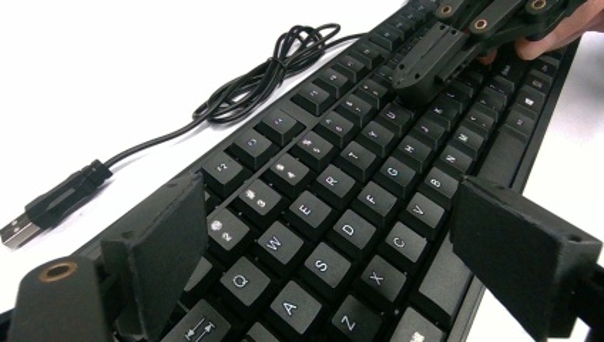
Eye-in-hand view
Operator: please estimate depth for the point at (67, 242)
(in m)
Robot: approx. 0.131 metres
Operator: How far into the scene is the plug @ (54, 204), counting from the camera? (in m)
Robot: approx. 0.130 metres
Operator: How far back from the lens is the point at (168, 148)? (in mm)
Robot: approx. 166 millimetres
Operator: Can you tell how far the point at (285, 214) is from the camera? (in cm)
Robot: approx. 12.8 centimetres
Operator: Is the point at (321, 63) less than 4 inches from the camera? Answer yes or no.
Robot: no
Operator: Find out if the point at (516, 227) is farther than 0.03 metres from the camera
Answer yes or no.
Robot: yes
